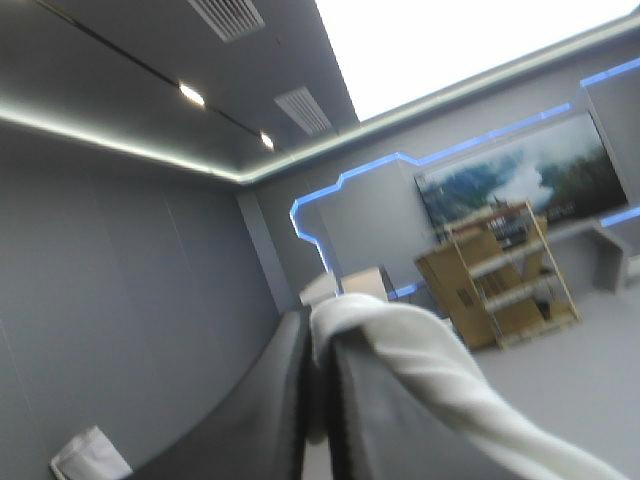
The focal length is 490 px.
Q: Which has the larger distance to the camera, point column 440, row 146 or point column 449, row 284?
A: point column 440, row 146
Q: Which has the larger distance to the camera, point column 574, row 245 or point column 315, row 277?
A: point column 315, row 277
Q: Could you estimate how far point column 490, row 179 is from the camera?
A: approx. 5.63m
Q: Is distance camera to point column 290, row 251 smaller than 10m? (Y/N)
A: Y
